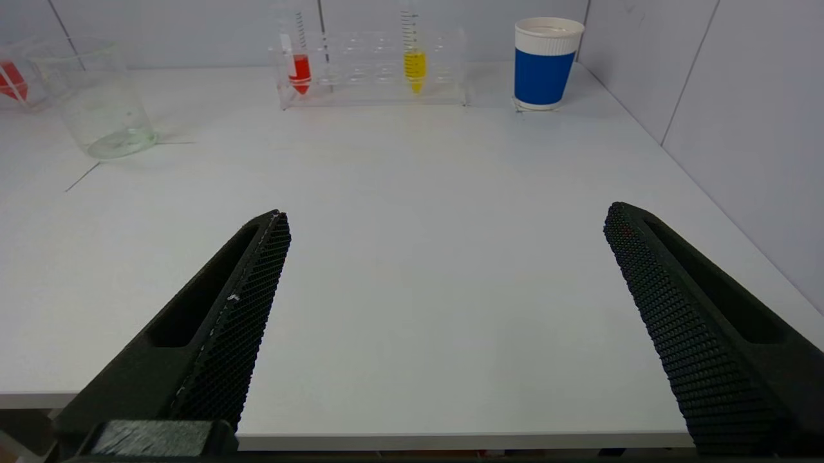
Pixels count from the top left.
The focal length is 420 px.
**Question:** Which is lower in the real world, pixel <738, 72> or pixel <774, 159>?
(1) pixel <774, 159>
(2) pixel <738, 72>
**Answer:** (1)

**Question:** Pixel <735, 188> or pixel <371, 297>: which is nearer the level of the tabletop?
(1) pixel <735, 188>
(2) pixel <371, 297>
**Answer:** (2)

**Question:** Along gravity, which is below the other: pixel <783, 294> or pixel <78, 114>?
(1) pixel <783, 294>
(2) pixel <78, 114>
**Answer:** (1)

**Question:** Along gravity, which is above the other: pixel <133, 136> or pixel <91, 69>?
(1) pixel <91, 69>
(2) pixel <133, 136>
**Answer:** (1)

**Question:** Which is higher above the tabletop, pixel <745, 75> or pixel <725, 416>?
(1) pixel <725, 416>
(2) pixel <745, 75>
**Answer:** (1)

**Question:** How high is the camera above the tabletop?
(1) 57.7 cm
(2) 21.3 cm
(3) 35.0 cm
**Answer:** (2)

